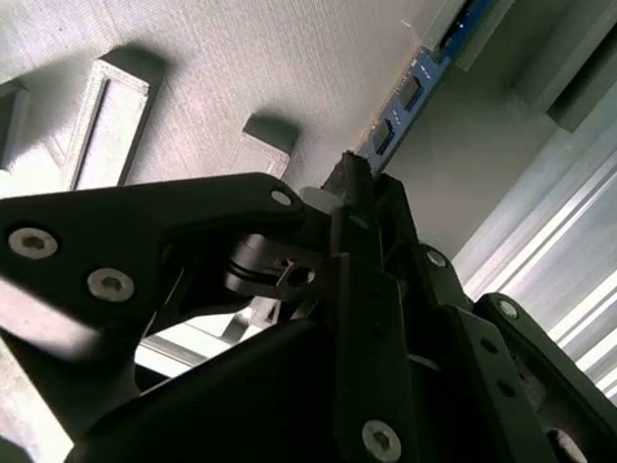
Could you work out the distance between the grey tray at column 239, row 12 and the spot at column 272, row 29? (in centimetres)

1.1 centimetres

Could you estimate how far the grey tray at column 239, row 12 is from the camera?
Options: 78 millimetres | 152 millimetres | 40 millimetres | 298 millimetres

152 millimetres

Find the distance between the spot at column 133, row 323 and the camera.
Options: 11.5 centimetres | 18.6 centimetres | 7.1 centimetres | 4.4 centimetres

7.1 centimetres

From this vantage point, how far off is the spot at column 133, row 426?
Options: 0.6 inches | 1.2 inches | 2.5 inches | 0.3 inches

2.5 inches

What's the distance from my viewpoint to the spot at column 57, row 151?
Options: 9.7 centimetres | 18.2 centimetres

18.2 centimetres

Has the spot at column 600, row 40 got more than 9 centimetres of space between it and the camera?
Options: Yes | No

Yes

